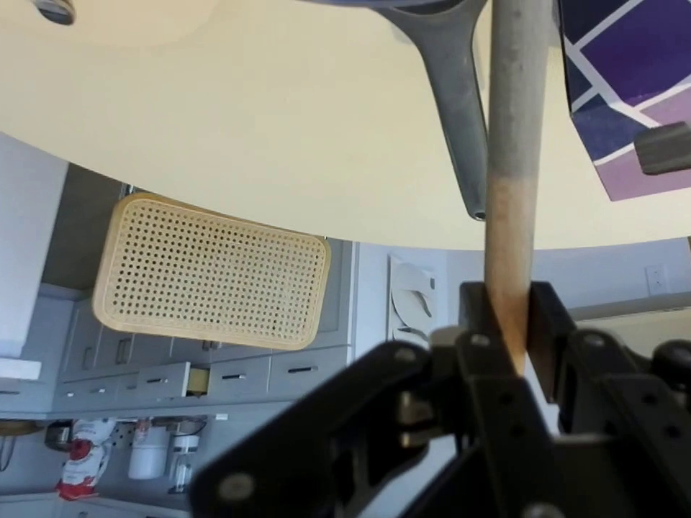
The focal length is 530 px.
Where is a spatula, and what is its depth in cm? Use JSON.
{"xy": [513, 223], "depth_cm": 14.7}
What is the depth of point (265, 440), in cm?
9.3
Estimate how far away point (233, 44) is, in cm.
40.6
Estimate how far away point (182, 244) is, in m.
1.067
